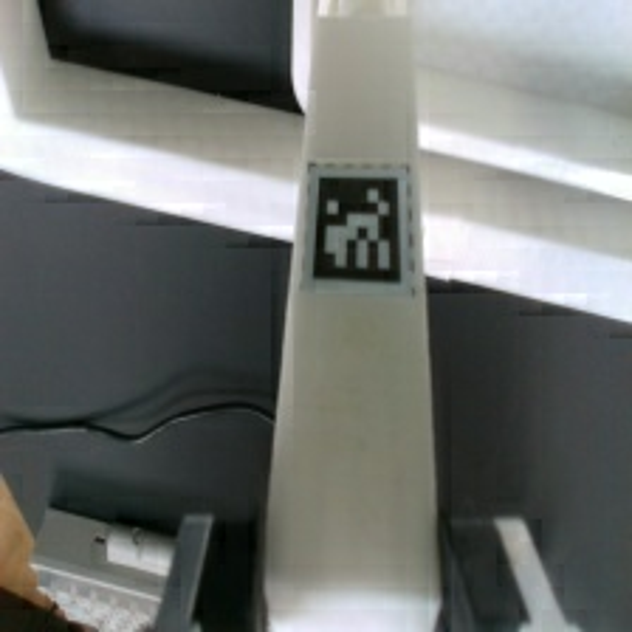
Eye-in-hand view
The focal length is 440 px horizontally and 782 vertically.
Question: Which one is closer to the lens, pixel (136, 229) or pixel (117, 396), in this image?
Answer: pixel (136, 229)

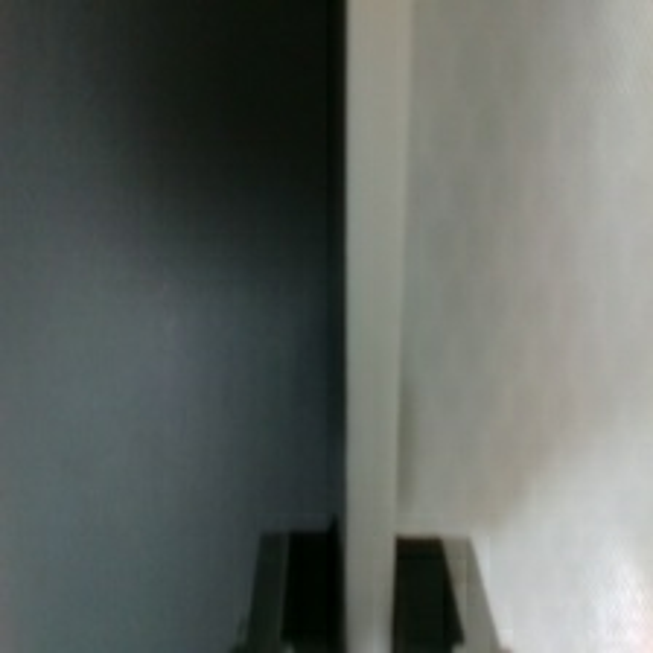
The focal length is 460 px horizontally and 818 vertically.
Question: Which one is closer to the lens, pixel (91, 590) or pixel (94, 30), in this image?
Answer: pixel (94, 30)

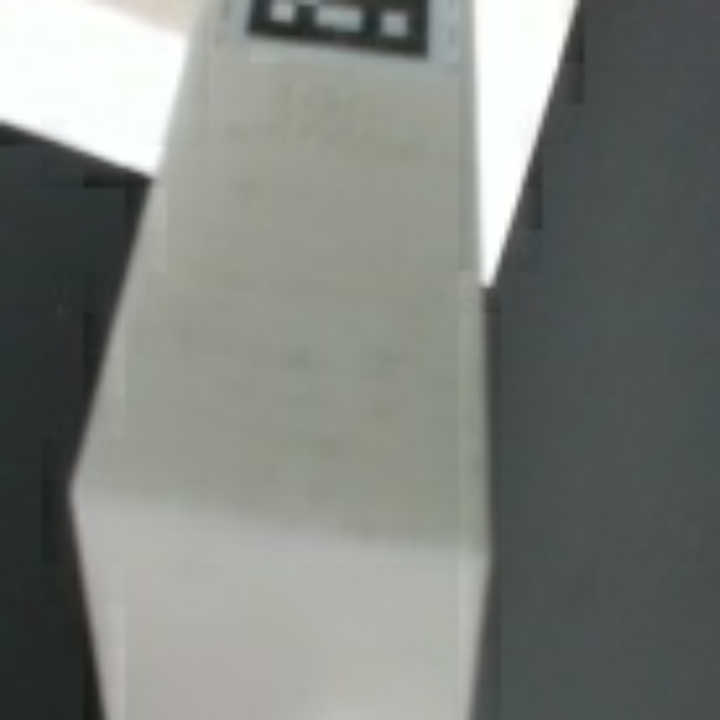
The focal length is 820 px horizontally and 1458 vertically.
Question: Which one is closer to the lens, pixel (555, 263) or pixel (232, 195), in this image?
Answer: pixel (232, 195)

